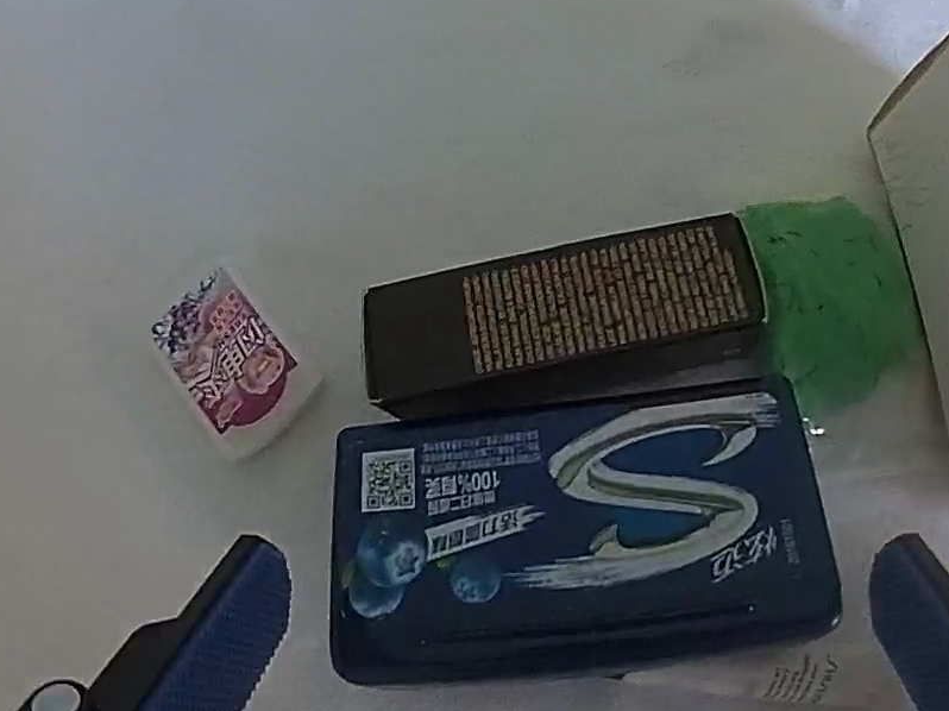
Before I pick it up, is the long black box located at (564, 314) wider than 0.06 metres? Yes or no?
no
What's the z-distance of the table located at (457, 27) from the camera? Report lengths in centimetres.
I'd say 19.2 centimetres.
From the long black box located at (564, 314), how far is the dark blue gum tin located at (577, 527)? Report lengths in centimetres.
I'd say 4.0 centimetres.
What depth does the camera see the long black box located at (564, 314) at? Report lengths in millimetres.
Roughly 141 millimetres.
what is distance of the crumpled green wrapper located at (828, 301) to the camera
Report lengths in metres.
Somewhere near 0.158 metres.
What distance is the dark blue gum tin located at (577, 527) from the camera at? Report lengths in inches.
Estimated at 5.0 inches.
